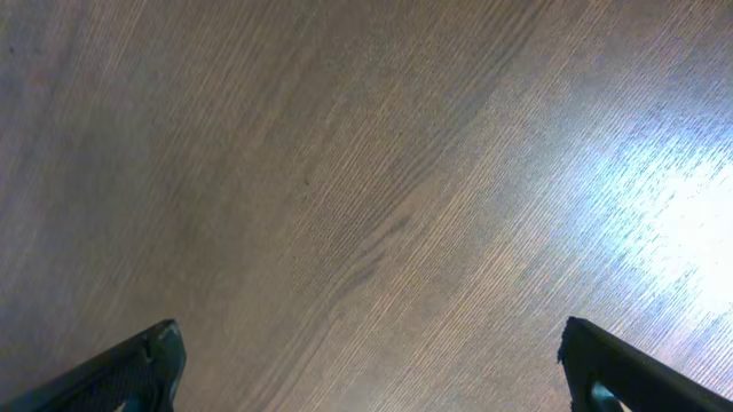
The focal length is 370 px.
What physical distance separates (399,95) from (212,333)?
0.261 metres

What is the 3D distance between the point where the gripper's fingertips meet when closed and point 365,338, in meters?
0.232

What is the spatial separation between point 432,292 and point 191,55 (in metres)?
0.275

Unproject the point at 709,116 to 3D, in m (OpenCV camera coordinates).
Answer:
(0.245, -0.063, 0.261)

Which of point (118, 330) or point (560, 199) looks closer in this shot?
point (560, 199)

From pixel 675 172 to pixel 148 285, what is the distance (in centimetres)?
43.6

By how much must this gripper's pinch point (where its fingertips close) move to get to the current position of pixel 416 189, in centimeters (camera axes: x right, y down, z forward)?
(4.2, -4.7, 19.8)

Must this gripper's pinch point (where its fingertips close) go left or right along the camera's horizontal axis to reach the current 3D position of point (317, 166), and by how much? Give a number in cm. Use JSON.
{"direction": "left", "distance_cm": 3.6}

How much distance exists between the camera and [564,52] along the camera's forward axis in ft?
0.878

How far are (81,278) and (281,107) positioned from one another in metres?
0.247

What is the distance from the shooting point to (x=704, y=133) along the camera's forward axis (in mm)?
263

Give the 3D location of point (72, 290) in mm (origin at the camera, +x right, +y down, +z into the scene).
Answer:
(-271, 80, 343)

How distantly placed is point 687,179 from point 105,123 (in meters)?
0.464

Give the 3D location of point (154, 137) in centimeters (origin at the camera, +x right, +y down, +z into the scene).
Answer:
(-17.8, -5.7, 31.5)

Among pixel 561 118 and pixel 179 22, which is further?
pixel 179 22

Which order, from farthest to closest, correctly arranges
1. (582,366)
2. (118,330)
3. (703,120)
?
(118,330), (703,120), (582,366)

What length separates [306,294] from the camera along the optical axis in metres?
0.315

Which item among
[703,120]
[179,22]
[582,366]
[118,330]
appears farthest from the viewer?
[118,330]

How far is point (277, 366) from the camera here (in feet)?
1.071

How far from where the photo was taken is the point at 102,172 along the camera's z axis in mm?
324

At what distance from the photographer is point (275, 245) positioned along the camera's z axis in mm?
313

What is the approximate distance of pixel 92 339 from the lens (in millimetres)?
346

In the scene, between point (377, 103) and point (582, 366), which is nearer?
point (582, 366)

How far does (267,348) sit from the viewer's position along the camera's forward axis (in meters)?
0.325

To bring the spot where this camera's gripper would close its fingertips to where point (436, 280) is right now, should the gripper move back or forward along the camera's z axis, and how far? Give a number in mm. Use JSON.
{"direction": "forward", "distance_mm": 205}

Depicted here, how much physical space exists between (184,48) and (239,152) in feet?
0.315

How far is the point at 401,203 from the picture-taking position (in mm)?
295
